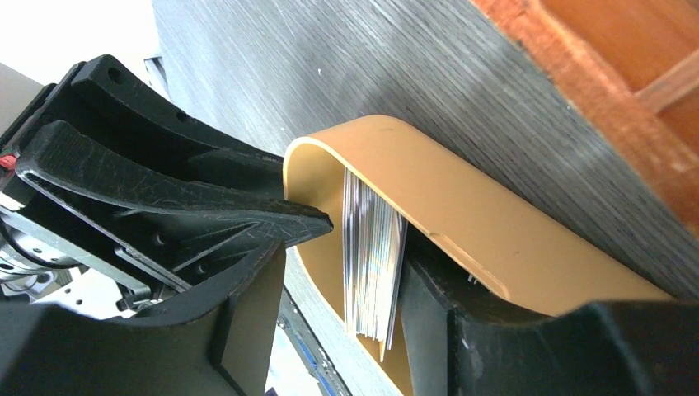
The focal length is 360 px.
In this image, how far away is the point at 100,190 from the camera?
0.129 metres

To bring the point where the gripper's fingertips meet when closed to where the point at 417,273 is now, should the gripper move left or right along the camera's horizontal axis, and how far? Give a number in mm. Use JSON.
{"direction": "right", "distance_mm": 24}

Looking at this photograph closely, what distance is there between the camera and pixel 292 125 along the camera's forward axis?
23.5 cm

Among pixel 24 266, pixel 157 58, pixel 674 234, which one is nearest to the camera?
pixel 674 234

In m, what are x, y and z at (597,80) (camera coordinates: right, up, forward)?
(0.035, 0.017, 0.048)

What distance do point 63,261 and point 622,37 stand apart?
0.738 ft

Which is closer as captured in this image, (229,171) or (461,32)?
(461,32)

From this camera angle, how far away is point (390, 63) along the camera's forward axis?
14.3cm

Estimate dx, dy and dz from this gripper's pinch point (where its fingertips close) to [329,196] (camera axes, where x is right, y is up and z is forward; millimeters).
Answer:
(-5, 21, 28)

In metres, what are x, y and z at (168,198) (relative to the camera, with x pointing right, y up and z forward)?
(-0.072, 0.002, 0.144)

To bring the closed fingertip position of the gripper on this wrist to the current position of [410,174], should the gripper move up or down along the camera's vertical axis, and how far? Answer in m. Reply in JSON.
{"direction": "up", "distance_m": 0.027}

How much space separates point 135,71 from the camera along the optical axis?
1.834ft

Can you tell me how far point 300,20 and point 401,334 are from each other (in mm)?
162

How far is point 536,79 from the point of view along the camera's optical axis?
3.96 inches

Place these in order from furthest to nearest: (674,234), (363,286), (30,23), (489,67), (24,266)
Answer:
(30,23)
(24,266)
(363,286)
(489,67)
(674,234)

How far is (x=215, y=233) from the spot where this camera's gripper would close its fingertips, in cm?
6.3

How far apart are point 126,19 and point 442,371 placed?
59.4cm

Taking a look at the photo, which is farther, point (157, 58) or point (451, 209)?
point (157, 58)

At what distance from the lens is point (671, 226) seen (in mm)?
89

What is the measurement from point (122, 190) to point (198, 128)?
5.0 centimetres

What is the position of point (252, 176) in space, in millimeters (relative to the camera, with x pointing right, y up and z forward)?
(-47, 13, 181)

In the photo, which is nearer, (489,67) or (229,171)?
(489,67)

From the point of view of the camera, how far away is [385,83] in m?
0.150

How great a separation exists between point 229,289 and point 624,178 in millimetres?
106

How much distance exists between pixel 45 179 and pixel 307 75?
0.419ft

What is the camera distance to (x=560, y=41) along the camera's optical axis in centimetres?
5.0

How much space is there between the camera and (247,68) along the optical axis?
25.5 centimetres
